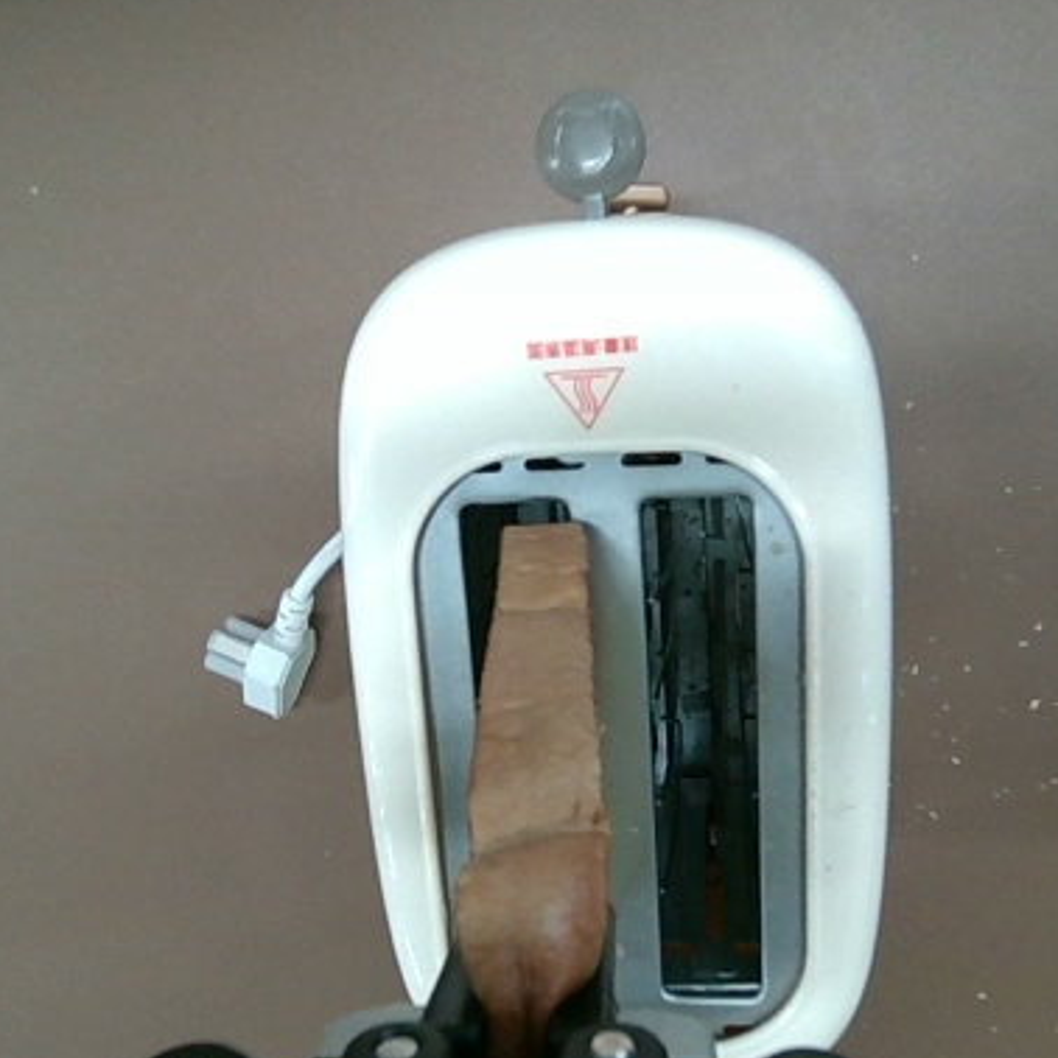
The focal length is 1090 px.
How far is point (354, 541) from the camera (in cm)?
24.9
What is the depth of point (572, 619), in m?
0.20
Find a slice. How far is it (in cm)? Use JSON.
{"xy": [535, 737], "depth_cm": 16.2}
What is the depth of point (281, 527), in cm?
41.9
